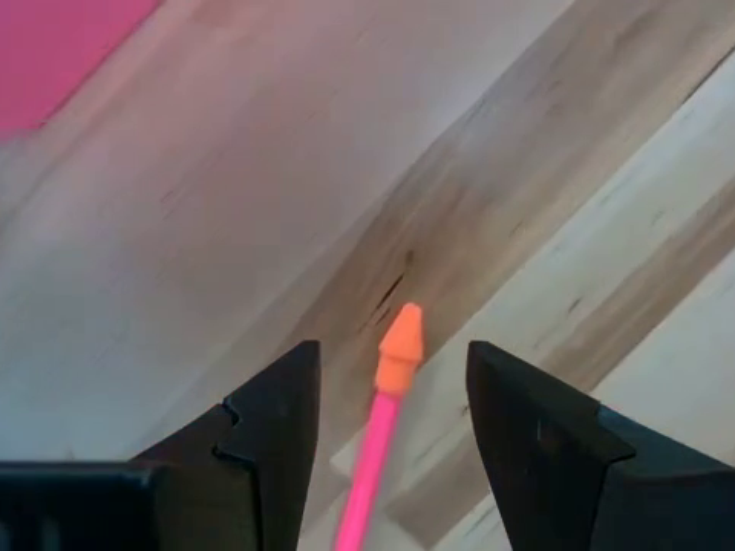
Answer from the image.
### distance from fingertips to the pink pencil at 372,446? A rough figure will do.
45mm

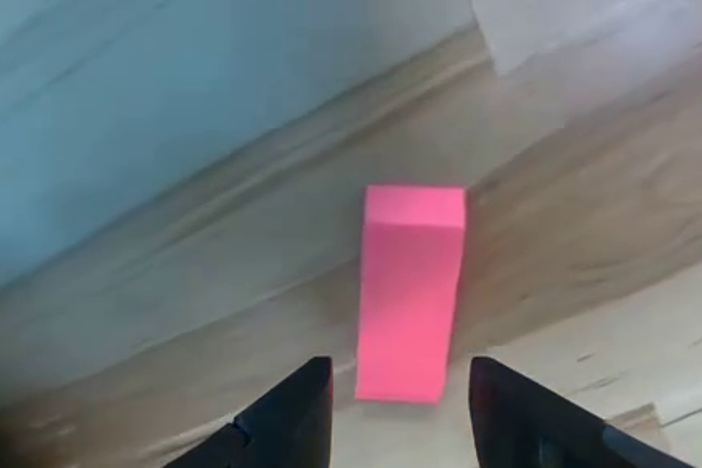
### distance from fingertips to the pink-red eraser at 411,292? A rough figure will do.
20mm

